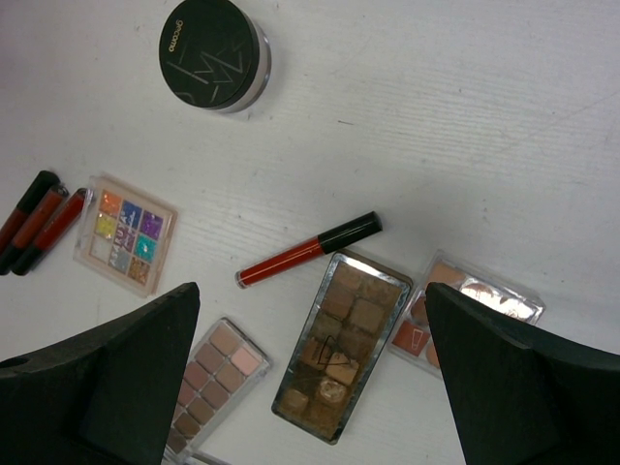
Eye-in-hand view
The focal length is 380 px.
**Question:** Guess how far the spot at pixel (318, 40) is from the lens.
A: 0.59 meters
B: 0.97 meters
C: 0.23 meters
D: 0.37 meters
**Answer:** C

**Question:** Depth of the spot at pixel (233, 428) from the viewer?
A: 0.04 meters
B: 0.29 meters
C: 0.15 meters
D: 0.08 meters
**Answer:** B

**Question:** depth of the spot at pixel (123, 428)
A: 0.05 meters
B: 0.09 meters
**Answer:** B

**Question:** Is the spot at pixel (141, 354) further back in the scene than the spot at pixel (247, 302)?
A: Yes
B: No
**Answer:** B

**Question:** If I'm looking through this camera, how far away is the spot at pixel (56, 67)?
A: 0.17 meters
B: 0.28 meters
C: 0.10 meters
**Answer:** B

